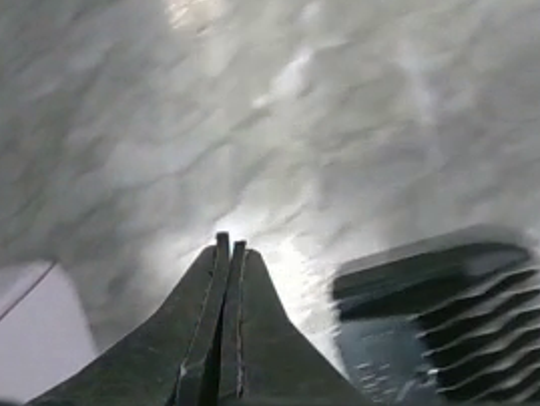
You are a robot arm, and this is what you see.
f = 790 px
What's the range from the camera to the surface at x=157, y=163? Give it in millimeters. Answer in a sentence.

The surface at x=157, y=163 appears at a camera distance of 187 millimeters.

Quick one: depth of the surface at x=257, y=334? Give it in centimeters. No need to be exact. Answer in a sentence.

Along the camera's viewing axis, the surface at x=257, y=334 is 10 centimeters out.

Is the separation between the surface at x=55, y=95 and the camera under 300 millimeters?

yes

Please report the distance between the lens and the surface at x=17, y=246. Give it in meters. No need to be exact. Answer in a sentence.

The estimated depth of the surface at x=17, y=246 from the camera is 0.20 meters.

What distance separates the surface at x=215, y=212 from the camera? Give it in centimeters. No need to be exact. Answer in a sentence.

The surface at x=215, y=212 appears at a camera distance of 19 centimeters.

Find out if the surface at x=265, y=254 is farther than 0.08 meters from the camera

yes

